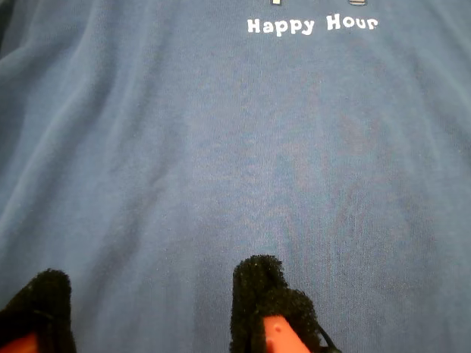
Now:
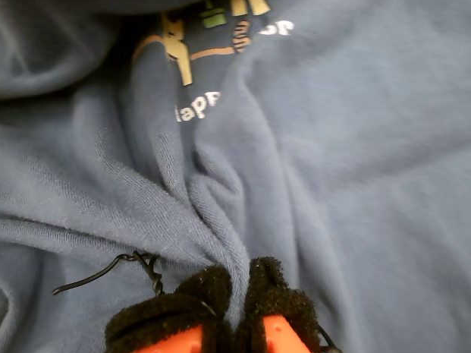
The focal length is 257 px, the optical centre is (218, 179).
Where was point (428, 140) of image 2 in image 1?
out of view
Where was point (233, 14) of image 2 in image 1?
out of view
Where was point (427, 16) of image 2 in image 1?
out of view
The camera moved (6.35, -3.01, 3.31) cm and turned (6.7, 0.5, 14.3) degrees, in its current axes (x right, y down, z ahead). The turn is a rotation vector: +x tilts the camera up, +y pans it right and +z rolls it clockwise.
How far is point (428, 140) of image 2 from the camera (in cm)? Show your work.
Same point in image 1: out of view, so can't triangulate
Depth ~ 10.9 cm
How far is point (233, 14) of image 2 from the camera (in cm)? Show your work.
Same point in image 1: out of view, so can't triangulate
Depth ~ 13.0 cm
